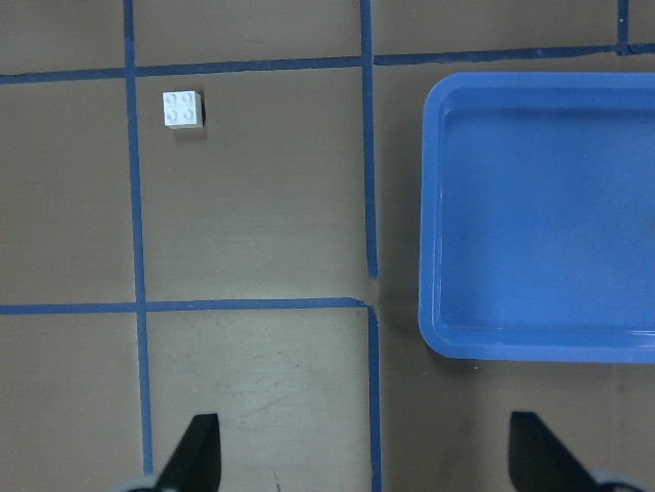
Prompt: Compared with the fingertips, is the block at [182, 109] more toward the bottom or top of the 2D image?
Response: top

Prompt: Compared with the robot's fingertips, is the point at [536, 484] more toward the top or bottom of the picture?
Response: bottom

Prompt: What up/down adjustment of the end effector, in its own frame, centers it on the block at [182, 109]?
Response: up 161 millimeters

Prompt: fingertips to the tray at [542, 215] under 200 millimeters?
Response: no

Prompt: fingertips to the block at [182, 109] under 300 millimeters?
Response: no

